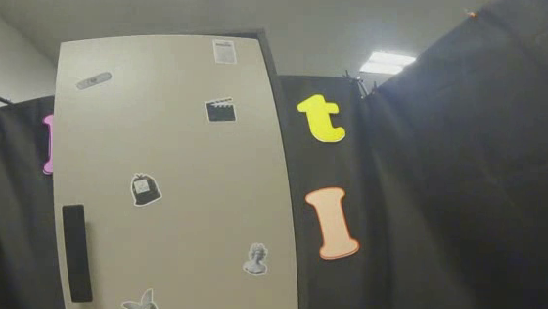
Depth reading at the spot at pixel x=382, y=207? Round it. 123 cm or so.
What is the distance between the camera and the spot at pixel x=378, y=120? Round it. Its depth is about 138 cm.
Pick the nearer of the spot at pixel x=41, y=50 and the spot at pixel x=0, y=58. It looks like the spot at pixel x=0, y=58 is nearer.
is the spot at pixel x=78, y=23 behind the spot at pixel x=20, y=70 depth-wise yep
